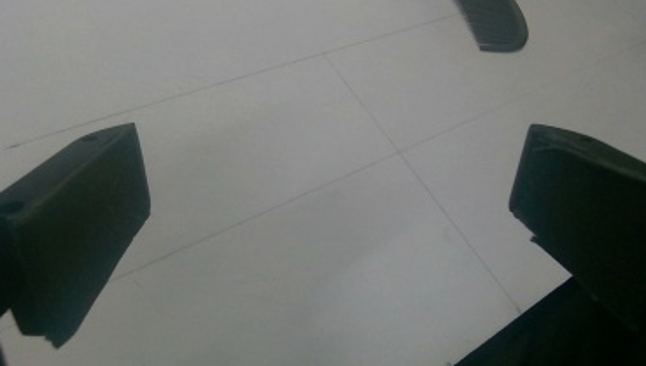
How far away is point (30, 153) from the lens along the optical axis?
0.612 feet

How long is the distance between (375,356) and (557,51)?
288mm

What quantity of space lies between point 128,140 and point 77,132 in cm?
15.0

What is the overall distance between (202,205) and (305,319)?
3.00 inches

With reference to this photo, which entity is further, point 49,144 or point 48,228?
point 49,144

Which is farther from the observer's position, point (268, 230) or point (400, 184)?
point (400, 184)

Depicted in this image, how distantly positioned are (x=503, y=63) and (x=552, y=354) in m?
0.21

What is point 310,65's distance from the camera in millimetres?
258

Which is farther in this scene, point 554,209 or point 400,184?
point 400,184

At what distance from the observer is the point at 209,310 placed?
16.8 centimetres

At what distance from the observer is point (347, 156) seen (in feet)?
0.74

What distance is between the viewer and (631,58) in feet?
1.08

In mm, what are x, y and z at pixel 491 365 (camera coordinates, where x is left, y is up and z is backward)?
(-78, -84, -181)

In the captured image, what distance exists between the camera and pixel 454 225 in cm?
21.7

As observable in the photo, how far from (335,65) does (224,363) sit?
0.20 meters

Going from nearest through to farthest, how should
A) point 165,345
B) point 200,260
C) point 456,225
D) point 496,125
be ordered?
point 165,345, point 200,260, point 456,225, point 496,125

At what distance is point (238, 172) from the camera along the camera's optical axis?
206 millimetres

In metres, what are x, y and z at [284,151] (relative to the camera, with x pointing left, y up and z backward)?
(0.023, 0.018, -0.219)

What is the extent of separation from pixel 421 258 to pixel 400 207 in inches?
1.18

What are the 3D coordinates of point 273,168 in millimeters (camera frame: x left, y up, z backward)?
(28, 8, -212)

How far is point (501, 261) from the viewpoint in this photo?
8.31 inches

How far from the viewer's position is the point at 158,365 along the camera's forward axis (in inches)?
6.06

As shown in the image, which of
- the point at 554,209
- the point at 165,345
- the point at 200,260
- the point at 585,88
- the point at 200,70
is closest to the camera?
the point at 554,209
